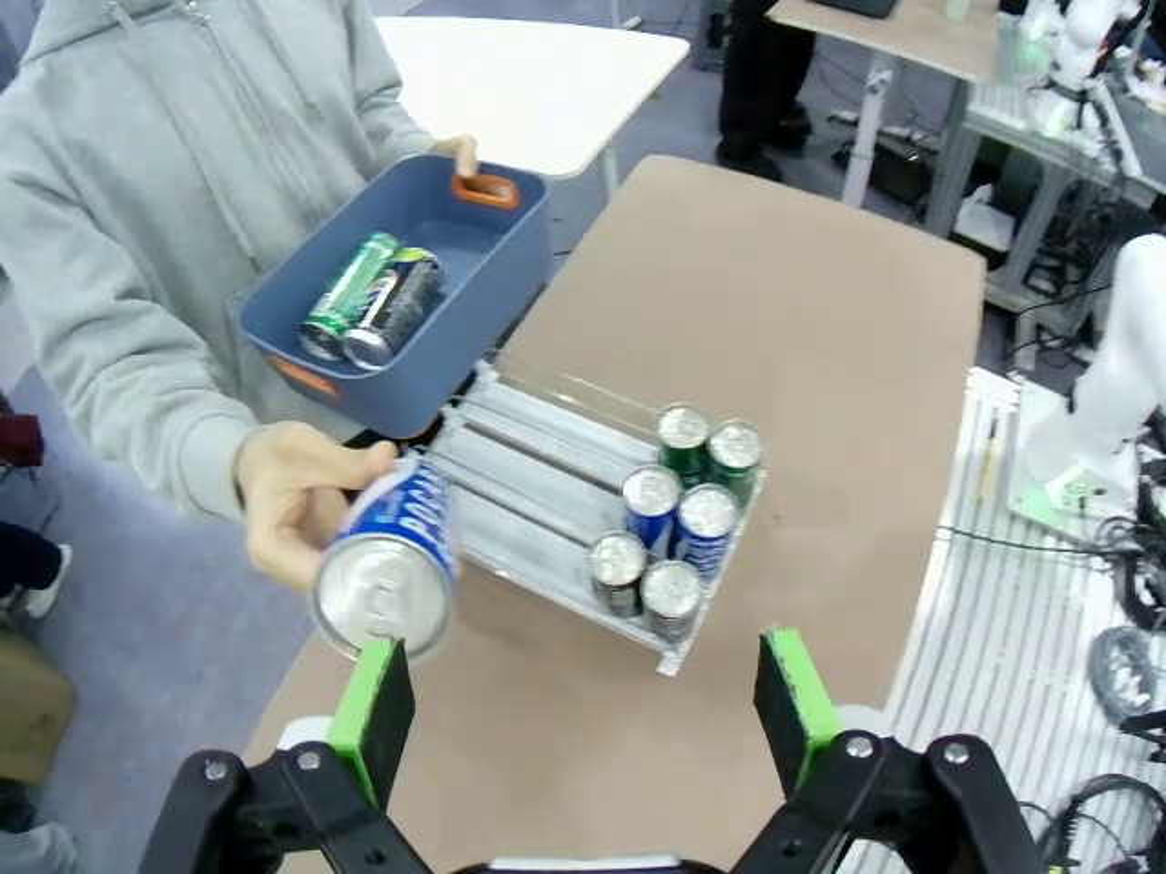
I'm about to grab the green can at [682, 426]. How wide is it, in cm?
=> 4.3 cm.
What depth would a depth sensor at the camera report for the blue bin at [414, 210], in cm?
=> 66.0 cm.
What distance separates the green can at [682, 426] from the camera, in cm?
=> 61.7 cm.
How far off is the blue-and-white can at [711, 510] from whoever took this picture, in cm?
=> 57.1 cm.
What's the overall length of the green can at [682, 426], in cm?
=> 8.2 cm.
